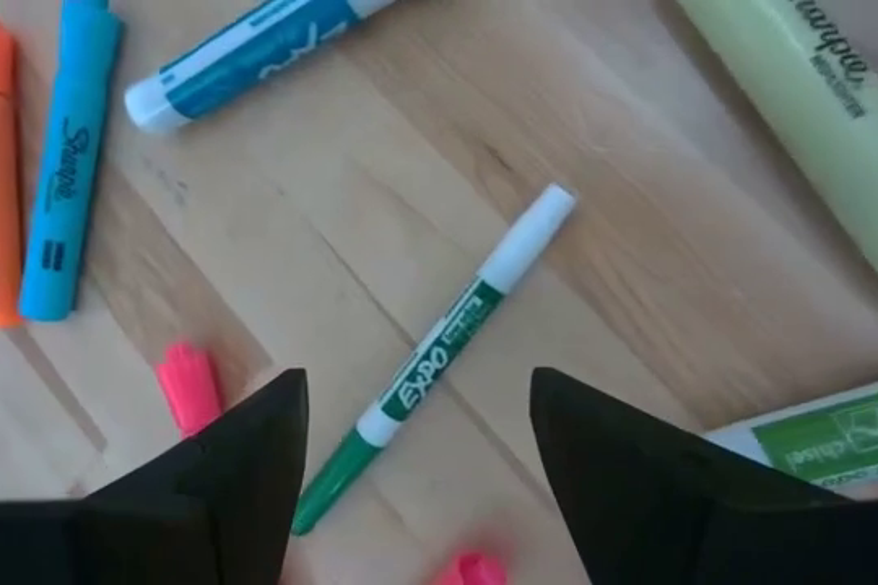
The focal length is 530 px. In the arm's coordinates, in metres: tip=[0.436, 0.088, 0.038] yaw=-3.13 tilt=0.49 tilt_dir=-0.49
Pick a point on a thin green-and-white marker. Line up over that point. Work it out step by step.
Thin green-and-white marker: pixel (457, 332)
Spot straight below the gripper: (469, 345)
Error right in the picture ≈ -0.003 m
Error up in the picture ≈ 0.004 m
Picture right, in the arm's axes = (cos(yaw), sin(yaw)) = (cos(-3.13), sin(-3.13)) = (-1.000, -0.012)
Picture up, in the arm's axes = (-sin(yaw), cos(yaw)) = (0.012, -1.000)
Move = error right · picture right + error up · picture up = -0.003 · (-1.000, -0.012) + 0.004 · (0.012, -1.000) = (0.003, -0.004) m
New position = tip + move = (0.436, 0.088) + (0.003, -0.004) = (0.439, 0.084) m
Distance to move = √(0.003² + (-0.004)²) = 0.005 m
Lined up before moving (within 0.02 m)? 0.005 < 0.02, so yes
